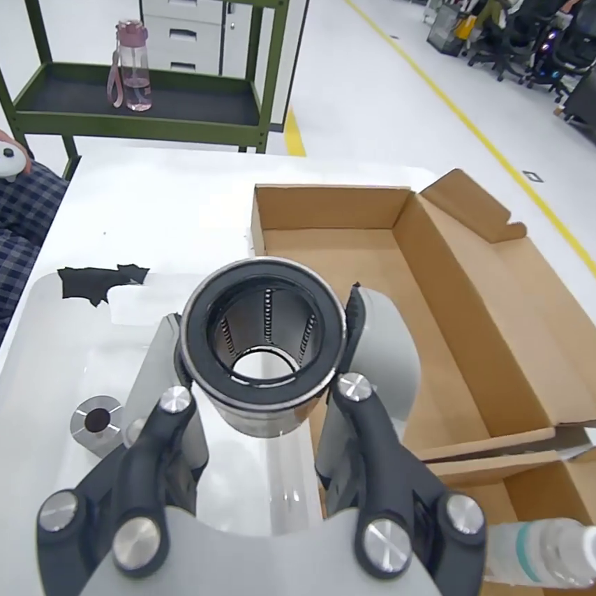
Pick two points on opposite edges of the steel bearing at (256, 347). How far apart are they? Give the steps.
Real size ≈ 5.2 cm
Endpoints: (203, 390), (331, 289)
Size in the image = √((331 − 203)² + (390 − 289)²) = 163 px
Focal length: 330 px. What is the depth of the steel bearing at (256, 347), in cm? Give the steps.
Depth = focal length × real size / size in the image = 330 × 5.2 / 163 = 10.5 cm
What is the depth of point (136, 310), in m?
0.286
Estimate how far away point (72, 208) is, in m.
0.436
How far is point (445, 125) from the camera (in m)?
2.303
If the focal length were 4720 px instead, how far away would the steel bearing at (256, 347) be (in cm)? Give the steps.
Depth = focal length × real size / size in the image = 4720 × 5.2 / 163 = 150.6 cm
